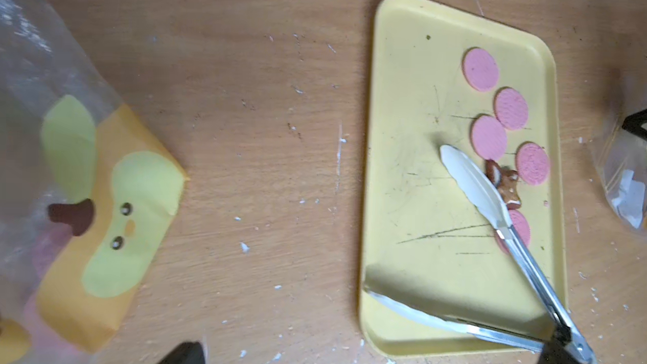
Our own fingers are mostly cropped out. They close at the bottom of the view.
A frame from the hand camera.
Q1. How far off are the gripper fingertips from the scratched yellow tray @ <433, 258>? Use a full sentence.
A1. The scratched yellow tray @ <433, 258> lies roughly 230 millimetres from the fingertips.

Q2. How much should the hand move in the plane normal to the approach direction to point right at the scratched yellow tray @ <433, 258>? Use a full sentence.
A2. Aligning the claw with the scratched yellow tray @ <433, 258> in the gripper frame takes 67 millimetres right and 125 millimetres down.

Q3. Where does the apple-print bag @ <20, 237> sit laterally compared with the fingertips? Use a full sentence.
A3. Compared with the fingertips, the apple-print bag @ <20, 237> sits off to the side by 163 millimetres left.

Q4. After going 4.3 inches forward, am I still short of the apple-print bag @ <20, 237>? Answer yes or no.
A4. No.

